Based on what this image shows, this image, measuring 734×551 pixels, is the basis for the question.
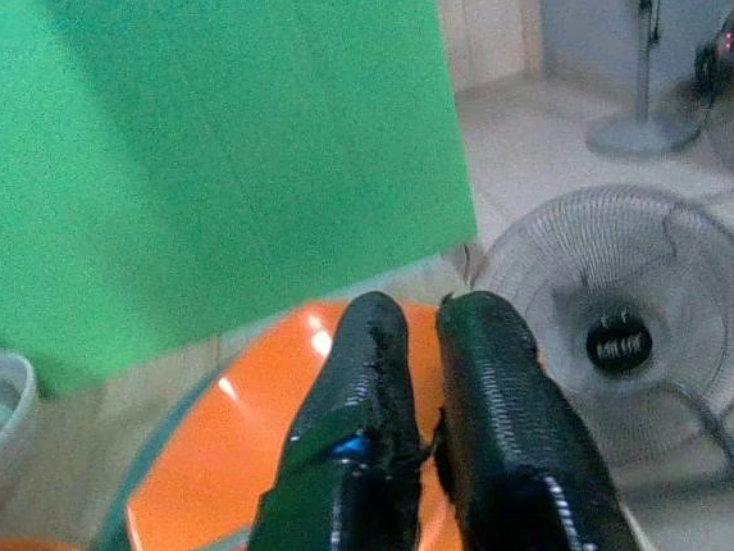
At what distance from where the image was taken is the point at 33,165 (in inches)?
12.46

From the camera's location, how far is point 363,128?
35.0 centimetres

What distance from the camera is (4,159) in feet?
1.021

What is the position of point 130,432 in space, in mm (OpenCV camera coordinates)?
(-172, 114, 385)

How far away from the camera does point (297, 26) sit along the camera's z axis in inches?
12.10

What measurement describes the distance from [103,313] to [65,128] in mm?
134

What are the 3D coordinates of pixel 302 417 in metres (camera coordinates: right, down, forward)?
(-0.008, 0.018, 0.069)

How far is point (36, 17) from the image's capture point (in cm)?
27.8

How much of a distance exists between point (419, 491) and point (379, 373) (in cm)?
1.6

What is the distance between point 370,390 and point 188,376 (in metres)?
0.376

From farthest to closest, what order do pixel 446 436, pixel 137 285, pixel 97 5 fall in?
pixel 137 285, pixel 97 5, pixel 446 436

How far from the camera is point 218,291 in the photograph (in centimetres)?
39.1

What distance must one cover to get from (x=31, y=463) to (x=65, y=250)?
15.8 cm

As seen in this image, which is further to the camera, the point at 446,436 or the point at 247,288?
the point at 247,288

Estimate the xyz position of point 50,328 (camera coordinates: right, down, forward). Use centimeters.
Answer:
(-22.4, 3.7, 37.6)

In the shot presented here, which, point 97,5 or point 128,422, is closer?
point 97,5

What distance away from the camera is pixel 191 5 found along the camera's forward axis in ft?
0.950

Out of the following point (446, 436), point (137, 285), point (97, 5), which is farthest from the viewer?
point (137, 285)

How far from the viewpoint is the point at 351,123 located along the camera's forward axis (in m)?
0.347

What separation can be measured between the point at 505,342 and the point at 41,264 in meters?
0.363

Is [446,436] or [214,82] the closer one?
[446,436]

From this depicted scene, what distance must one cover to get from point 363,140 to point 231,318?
169mm

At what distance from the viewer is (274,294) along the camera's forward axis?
15.84 inches
